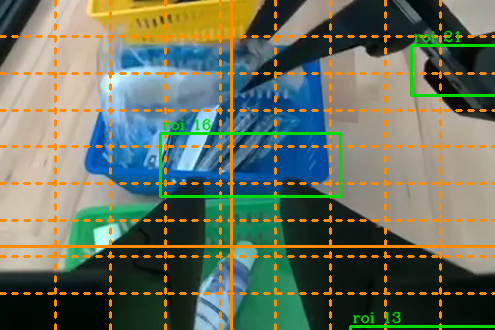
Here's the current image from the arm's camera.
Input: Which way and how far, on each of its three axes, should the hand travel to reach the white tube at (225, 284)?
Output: 1 millimeter to the left, then 105 millimeters down, then 86 millimeters forward
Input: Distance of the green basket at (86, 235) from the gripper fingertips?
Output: about 150 millimeters
